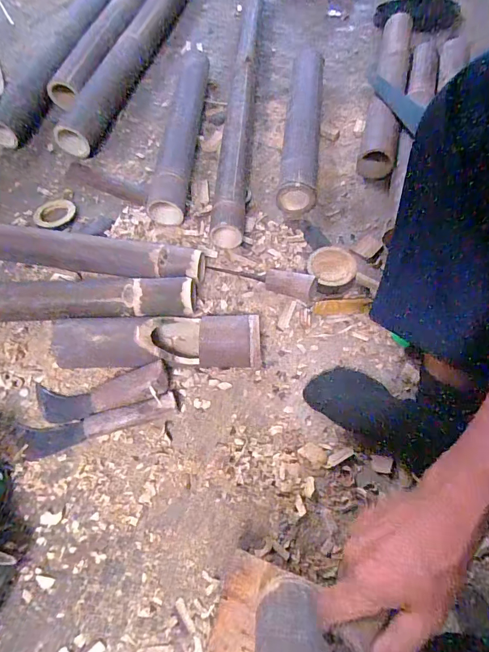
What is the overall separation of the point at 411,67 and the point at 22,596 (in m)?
1.23

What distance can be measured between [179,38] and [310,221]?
1.895ft

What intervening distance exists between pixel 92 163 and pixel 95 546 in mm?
703

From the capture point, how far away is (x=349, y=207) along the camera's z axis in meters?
0.78

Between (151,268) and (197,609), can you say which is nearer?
(197,609)

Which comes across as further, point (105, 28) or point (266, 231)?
point (105, 28)

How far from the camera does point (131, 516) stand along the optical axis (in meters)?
0.51

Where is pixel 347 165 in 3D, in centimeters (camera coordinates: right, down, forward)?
(22.1, -34.3, 83.4)

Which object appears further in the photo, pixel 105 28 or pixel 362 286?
pixel 105 28

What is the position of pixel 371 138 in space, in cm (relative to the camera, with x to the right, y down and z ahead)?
(26.9, -39.8, 82.7)

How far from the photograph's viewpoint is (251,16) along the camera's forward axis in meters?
1.01

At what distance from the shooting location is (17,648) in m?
0.44

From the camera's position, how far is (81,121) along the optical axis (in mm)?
827

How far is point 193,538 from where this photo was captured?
50.2 cm

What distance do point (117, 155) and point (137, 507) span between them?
709 millimetres

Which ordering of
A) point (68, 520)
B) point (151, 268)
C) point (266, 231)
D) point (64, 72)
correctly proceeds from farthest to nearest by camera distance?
point (64, 72), point (266, 231), point (151, 268), point (68, 520)

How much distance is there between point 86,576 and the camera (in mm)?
481

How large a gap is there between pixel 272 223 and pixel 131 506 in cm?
52.5

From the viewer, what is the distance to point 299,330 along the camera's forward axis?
2.105 ft

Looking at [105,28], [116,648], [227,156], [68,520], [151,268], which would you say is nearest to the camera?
[116,648]

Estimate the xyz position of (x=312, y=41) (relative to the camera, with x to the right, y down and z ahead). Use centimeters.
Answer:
(17.7, -73.5, 100.5)

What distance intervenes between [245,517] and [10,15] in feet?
4.32

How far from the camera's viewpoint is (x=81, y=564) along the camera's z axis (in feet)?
1.59
